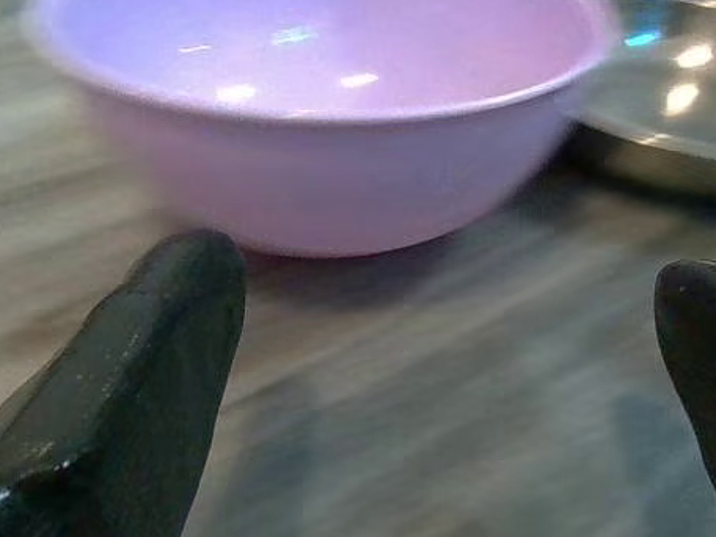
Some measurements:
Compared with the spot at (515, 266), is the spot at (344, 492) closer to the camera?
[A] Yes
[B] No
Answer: A
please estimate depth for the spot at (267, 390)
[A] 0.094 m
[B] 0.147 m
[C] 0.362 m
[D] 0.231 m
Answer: B
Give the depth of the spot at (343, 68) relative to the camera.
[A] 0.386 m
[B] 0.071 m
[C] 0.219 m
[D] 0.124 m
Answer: C
